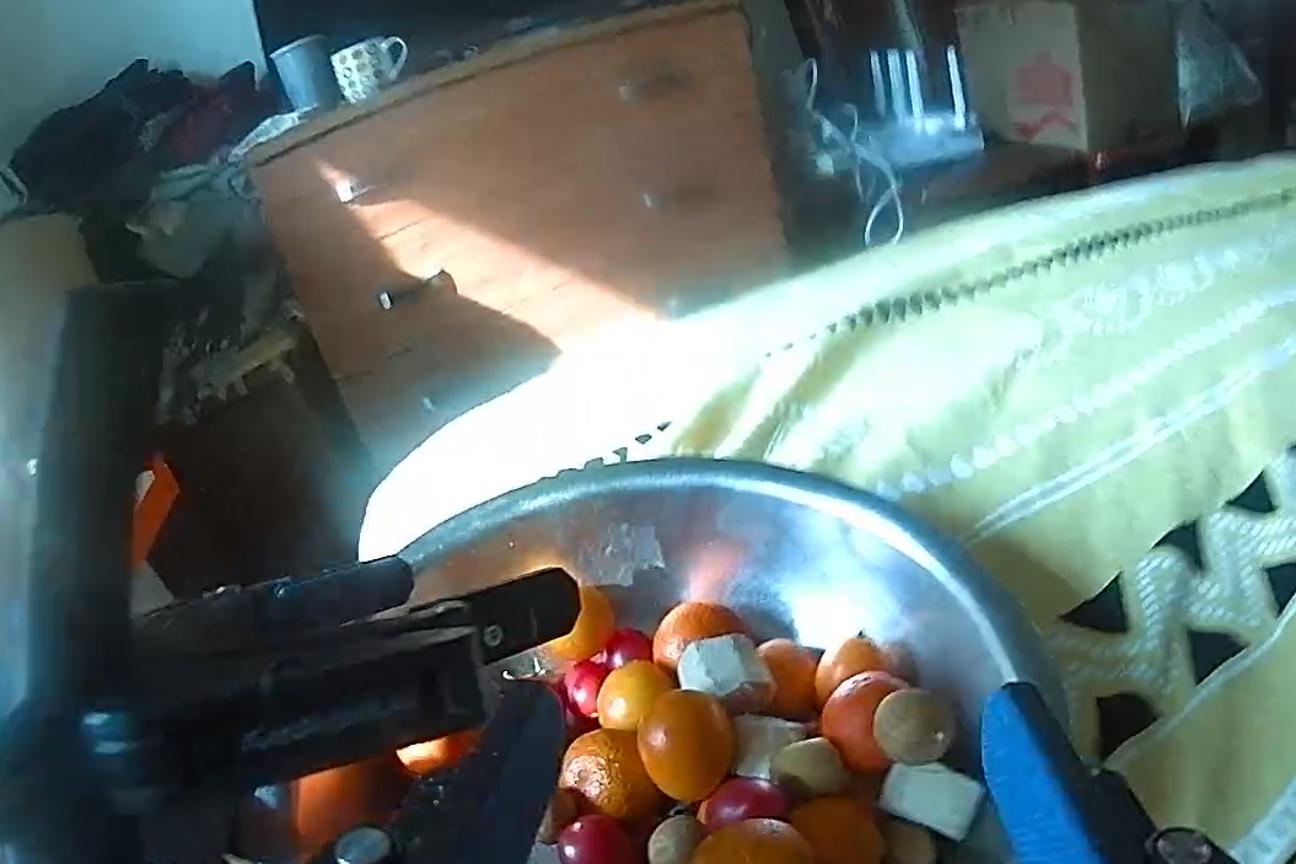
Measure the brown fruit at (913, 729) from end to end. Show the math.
Real size ≈ 2.9 cm
Opposite edges: (907, 765), (920, 688)
Size in pixels = √((920 - 907)² + (765 - 688)²) = 78 px
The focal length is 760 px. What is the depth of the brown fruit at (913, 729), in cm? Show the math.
Depth = focal length · real size / size in pixels = 760 · 2.9 / 78 = 28.3 cm
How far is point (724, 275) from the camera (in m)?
1.230
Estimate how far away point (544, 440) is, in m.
0.528
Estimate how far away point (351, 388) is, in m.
1.062
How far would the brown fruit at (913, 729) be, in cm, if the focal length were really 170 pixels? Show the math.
Depth = focal length · real size / size in pixels = 170 · 2.9 / 78 = 6.3 cm
